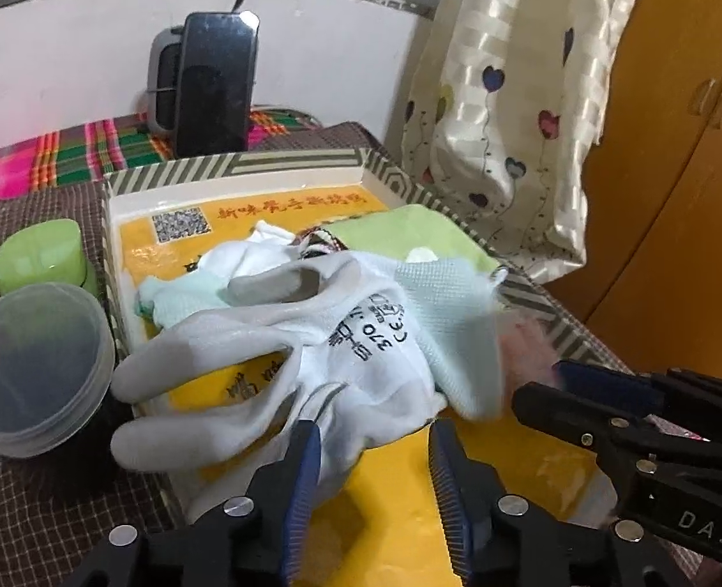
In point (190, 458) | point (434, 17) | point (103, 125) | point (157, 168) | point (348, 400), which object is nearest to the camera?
point (190, 458)

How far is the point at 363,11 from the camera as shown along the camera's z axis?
522 millimetres

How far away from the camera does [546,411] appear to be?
0.455ft

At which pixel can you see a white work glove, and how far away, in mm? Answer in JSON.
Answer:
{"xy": [354, 356], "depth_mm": 143}

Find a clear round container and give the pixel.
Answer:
(32, 368)

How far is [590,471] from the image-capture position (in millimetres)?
180

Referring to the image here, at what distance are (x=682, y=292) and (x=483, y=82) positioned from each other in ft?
2.120

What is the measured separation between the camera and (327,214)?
0.299 metres

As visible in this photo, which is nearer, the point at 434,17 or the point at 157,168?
the point at 157,168

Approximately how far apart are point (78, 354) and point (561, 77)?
63.8cm

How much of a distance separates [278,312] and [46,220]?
0.242 m

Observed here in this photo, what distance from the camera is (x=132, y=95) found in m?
0.416

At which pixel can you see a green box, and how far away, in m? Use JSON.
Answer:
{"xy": [41, 253], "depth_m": 0.132}

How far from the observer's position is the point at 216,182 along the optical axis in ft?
0.903

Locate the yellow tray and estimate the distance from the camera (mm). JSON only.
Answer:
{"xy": [233, 167], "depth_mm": 278}

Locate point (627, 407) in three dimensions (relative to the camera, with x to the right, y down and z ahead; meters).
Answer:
(0.120, 0.049, 0.142)

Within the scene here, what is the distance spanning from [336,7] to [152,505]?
25.56 inches

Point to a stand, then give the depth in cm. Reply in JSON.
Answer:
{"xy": [165, 89], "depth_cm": 33.2}

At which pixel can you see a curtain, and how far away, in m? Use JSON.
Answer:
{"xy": [501, 87], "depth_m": 0.546}

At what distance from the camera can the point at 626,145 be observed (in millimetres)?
709

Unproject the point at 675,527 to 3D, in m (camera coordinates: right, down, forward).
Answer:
(0.086, 0.061, 0.066)

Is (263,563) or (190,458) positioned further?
(190,458)

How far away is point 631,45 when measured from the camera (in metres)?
0.603
